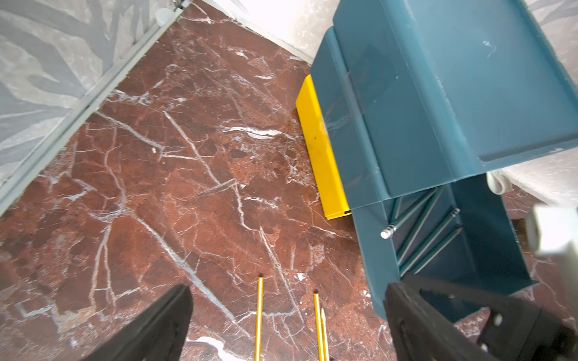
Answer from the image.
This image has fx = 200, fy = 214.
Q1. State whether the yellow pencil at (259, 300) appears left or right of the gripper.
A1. Pretty sure it's left.

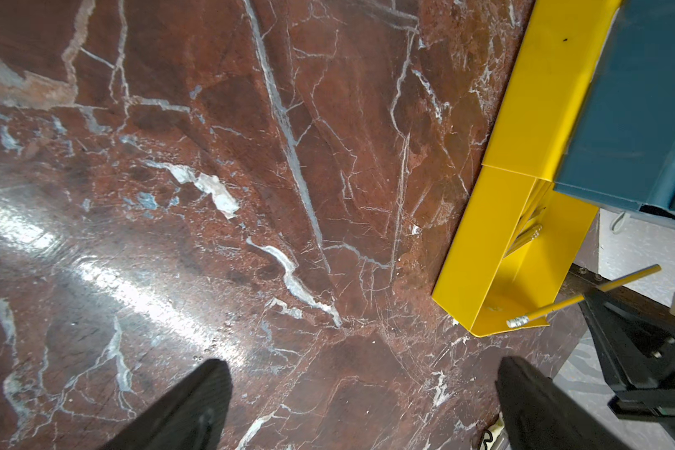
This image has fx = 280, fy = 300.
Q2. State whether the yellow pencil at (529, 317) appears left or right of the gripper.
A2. Pretty sure it's right.

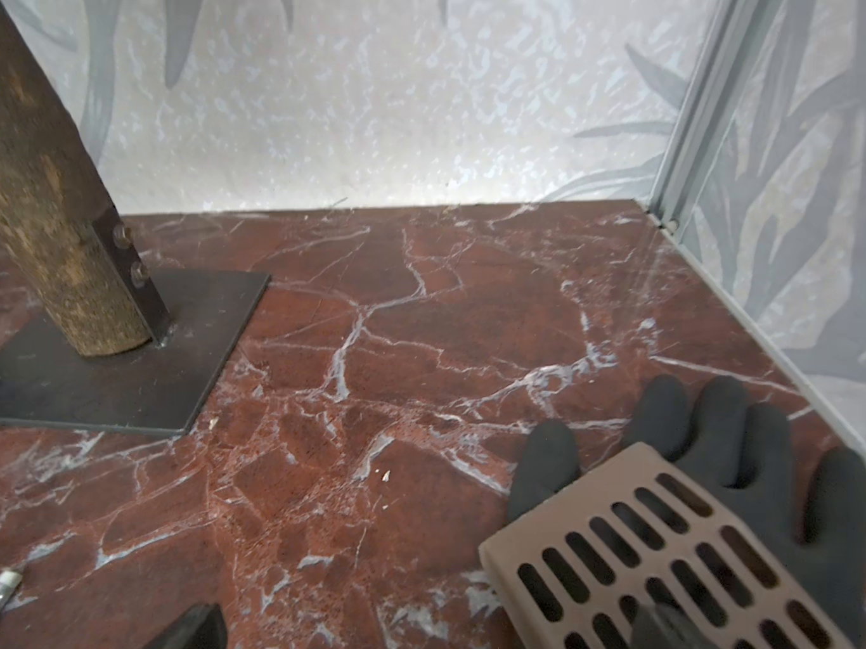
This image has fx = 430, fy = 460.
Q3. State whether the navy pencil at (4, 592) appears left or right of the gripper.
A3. Pretty sure it's left.

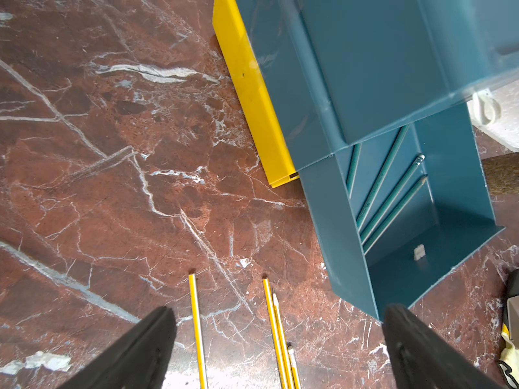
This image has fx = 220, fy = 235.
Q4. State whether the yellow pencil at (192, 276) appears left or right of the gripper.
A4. Pretty sure it's left.

